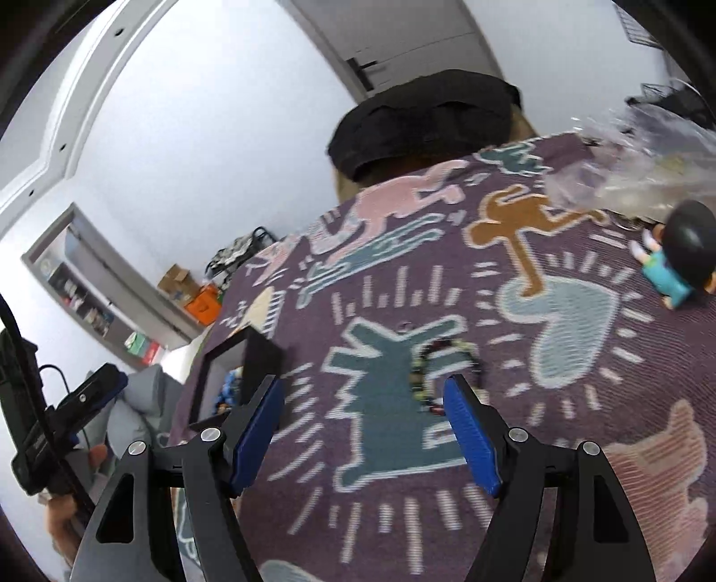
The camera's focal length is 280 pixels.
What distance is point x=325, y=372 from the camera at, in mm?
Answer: ~283 mm
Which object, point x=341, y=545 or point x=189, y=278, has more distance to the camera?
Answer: Point x=189, y=278
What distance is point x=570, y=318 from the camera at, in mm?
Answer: ~176 mm
